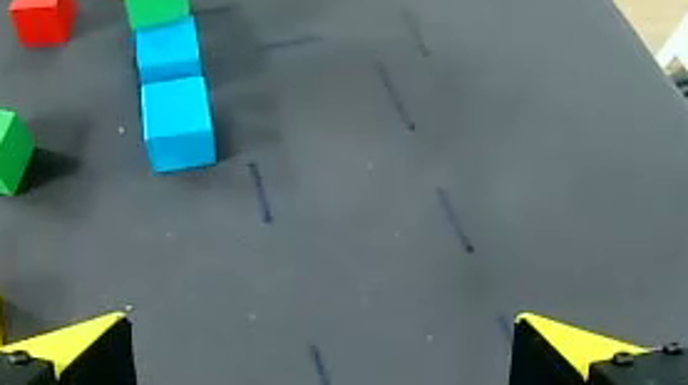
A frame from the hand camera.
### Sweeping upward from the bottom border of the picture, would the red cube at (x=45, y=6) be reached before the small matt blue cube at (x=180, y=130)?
No.

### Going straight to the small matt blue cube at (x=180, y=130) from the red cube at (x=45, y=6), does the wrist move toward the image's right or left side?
Right.

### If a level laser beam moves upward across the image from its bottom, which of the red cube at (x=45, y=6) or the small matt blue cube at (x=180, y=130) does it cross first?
The small matt blue cube.

